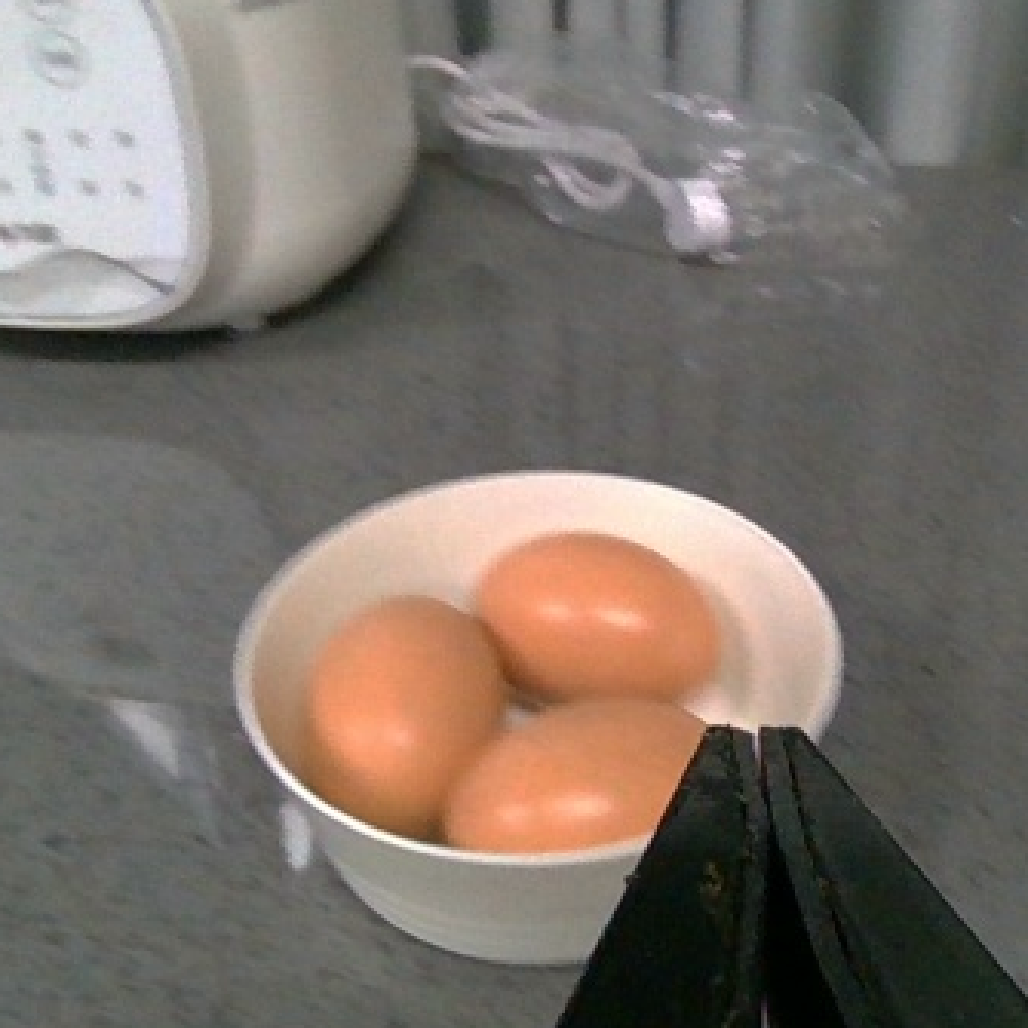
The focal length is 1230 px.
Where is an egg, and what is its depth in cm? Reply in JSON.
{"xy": [593, 618], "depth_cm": 26.2}
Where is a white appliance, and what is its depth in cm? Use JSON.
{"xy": [75, 44], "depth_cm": 37.7}
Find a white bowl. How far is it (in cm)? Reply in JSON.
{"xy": [510, 909], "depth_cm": 20.9}
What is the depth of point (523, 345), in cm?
46.9
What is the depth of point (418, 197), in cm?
61.4
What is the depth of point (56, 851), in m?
0.26
